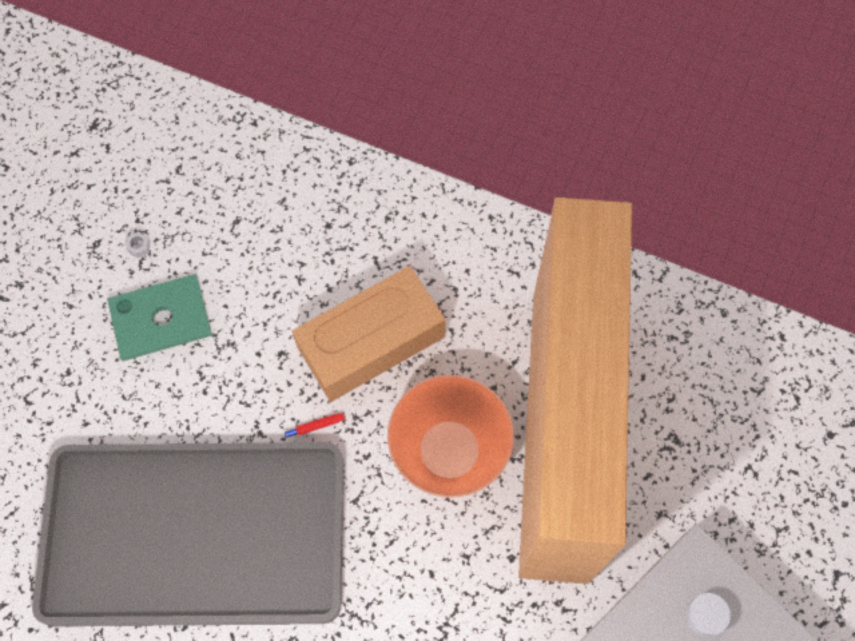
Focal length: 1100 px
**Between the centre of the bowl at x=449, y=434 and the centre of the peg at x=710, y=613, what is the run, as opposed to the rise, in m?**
0.24

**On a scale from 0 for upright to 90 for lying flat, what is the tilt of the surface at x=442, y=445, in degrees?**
90

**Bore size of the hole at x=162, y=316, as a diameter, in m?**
0.02

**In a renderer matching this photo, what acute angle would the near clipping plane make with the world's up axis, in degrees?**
69

